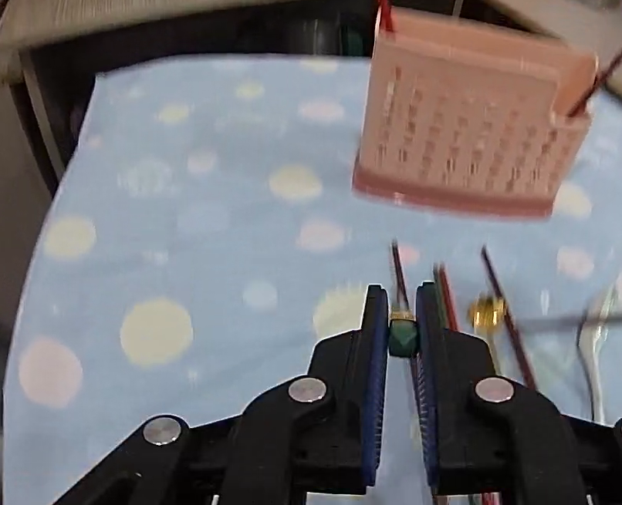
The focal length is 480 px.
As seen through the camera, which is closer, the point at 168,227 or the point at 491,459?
the point at 491,459

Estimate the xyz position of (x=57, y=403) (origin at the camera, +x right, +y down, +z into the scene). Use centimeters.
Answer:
(-16.7, 10.3, 26.8)

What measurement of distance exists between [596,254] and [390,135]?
0.212m

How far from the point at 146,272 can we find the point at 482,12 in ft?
2.471

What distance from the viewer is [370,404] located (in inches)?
3.06

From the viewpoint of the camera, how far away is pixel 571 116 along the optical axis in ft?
1.125

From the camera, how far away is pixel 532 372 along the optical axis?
0.976 ft

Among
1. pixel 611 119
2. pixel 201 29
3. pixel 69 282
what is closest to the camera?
pixel 69 282

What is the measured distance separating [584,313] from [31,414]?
1.321 feet

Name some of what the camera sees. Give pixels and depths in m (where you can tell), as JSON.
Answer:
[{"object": "green chopstick", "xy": [400, 338]}, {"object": "gold utensil", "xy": [488, 314], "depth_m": 0.318}, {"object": "pink perforated utensil holder", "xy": [476, 128], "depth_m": 0.333}, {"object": "white spoon", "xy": [589, 353], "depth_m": 0.296}, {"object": "blue dotted tablecloth", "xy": [168, 213], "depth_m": 0.380}]

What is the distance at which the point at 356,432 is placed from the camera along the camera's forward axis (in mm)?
73

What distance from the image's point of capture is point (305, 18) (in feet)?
2.535

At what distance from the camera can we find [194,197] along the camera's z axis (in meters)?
0.393

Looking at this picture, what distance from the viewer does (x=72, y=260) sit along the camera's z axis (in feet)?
1.125

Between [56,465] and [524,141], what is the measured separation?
404 millimetres

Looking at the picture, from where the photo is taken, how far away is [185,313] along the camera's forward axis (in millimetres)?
323

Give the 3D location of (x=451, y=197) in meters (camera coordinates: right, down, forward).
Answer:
(0.119, -0.046, 0.389)

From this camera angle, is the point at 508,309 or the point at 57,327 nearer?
the point at 57,327
